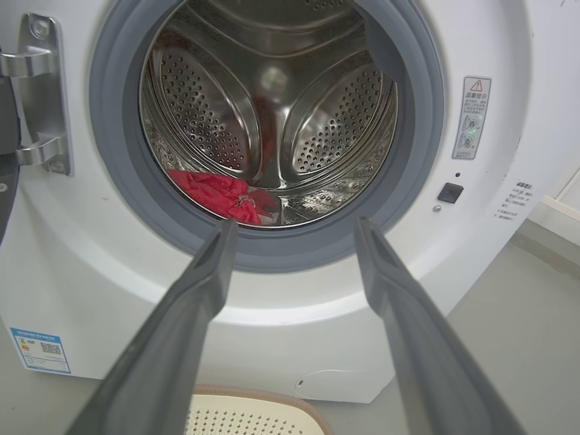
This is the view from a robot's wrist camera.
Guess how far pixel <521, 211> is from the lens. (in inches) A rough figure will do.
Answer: About 13in
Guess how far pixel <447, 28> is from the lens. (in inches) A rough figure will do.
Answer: About 9in
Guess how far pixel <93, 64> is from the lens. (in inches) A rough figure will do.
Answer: About 10in
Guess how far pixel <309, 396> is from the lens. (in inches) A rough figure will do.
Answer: About 21in
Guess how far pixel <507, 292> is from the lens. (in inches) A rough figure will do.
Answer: About 40in
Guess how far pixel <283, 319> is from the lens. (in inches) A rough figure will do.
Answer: About 16in
